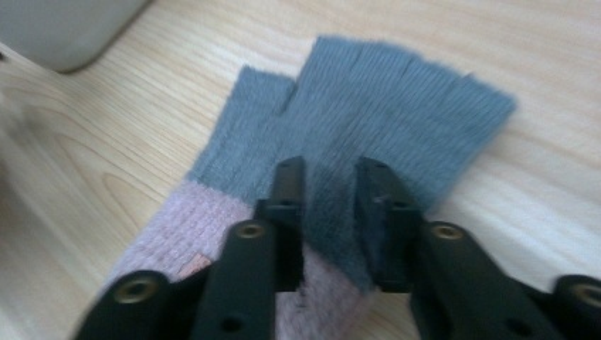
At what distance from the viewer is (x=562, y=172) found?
129mm

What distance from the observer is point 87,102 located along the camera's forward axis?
192 millimetres

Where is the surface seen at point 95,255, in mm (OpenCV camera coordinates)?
(-104, 44, 155)

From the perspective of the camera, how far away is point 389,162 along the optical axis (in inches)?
4.18

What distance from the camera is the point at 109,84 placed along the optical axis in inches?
7.66

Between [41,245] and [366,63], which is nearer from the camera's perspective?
[366,63]

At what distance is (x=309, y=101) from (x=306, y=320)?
0.09m

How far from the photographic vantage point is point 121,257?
144mm

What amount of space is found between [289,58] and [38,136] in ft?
0.53

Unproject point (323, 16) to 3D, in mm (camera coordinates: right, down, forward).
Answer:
(14, -92, 183)

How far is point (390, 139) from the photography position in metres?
0.11

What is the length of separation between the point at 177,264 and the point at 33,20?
16.6 centimetres

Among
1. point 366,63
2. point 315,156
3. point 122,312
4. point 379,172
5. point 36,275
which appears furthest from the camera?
point 36,275

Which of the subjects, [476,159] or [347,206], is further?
[476,159]

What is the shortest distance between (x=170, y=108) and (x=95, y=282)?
3.90 inches

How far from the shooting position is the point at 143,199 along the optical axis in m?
0.16

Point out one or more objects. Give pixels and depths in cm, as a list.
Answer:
- knit gloves [397,106]: 11.6 cm

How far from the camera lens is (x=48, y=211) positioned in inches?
6.67
